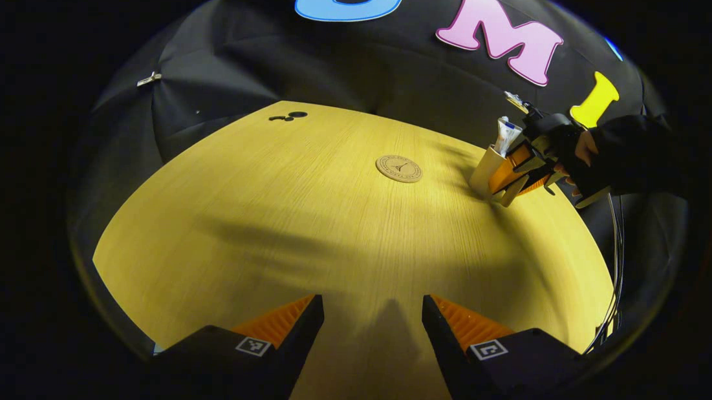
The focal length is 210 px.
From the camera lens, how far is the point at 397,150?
0.441m

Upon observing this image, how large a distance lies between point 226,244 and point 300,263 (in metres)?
0.095

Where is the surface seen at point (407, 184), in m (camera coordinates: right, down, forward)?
(0.088, -0.031, 0.346)

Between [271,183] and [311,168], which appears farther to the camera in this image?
[311,168]

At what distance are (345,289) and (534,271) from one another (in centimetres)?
29.7

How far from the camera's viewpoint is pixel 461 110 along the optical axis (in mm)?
497

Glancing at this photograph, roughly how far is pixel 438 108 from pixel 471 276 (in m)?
0.529

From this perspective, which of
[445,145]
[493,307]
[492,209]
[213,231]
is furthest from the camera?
[445,145]

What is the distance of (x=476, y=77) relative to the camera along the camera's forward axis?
1.293 feet

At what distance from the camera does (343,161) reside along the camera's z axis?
0.370 m

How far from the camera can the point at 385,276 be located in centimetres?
20.6

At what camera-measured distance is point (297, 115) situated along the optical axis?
20.76 inches

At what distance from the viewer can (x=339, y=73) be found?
503mm

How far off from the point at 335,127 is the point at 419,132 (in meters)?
0.243

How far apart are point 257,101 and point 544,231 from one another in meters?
0.926

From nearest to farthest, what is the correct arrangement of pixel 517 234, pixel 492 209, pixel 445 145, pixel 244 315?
pixel 244 315 → pixel 517 234 → pixel 492 209 → pixel 445 145

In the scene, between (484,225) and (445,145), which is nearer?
(484,225)

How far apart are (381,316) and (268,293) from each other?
0.113 metres

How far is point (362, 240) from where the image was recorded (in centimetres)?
24.0

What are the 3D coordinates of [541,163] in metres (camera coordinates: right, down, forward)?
(0.285, -0.072, 0.221)

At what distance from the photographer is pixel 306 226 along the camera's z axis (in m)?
0.245

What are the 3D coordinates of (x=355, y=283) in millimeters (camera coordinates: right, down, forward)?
(-2, 96, 195)

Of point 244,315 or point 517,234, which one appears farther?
point 517,234
